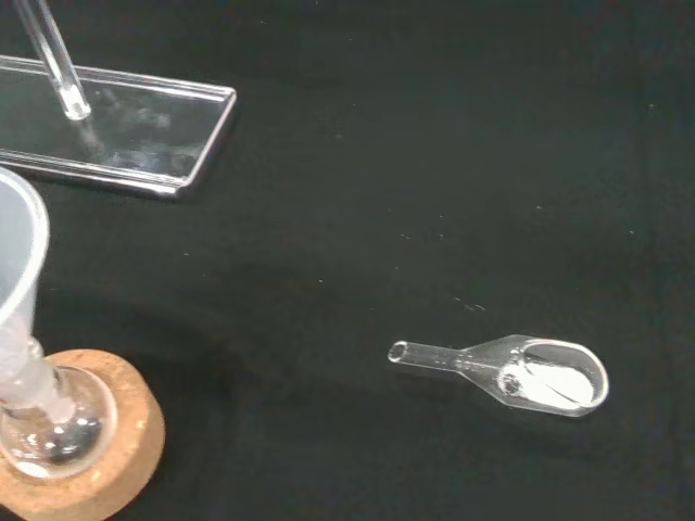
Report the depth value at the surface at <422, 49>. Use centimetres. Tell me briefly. 50.5cm.
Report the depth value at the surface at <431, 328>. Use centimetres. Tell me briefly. 36.2cm.
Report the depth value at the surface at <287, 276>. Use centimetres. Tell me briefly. 38.6cm.
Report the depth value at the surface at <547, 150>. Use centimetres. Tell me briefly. 43.9cm.
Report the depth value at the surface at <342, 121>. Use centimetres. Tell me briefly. 46.1cm.
